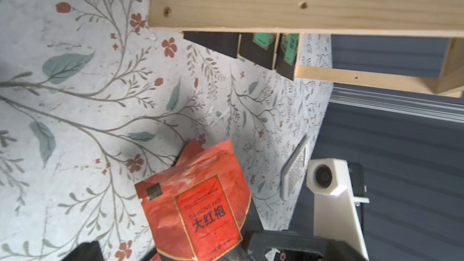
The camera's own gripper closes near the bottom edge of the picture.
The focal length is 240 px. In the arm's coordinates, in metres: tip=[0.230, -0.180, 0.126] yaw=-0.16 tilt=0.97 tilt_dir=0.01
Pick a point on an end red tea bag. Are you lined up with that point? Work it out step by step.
End red tea bag: at (197, 204)
Spot straight below the gripper: (70, 167)
Error right in the image: about 0.057 m
Error up in the image: about -0.036 m
Image right, in the arm's axes = (cos(yaw), sin(yaw)) = (cos(-0.16), sin(-0.16)) = (0.987, -0.159)
Image up, in the arm's axes = (-sin(yaw), cos(yaw)) = (0.159, 0.987)
Move = error right * image right + error up * image up = 0.057 * (0.987, -0.159) + (-0.036) * (0.159, 0.987) = (0.051, -0.045) m
Goal = tip + move = (0.230, -0.180) + (0.051, -0.045) = (0.281, -0.225) m
Distance to move = sqrt(0.051^2 + (-0.045)^2) = 0.068 m
Lined up (within 0.02 m)? 0.068 >= 0.02, so no
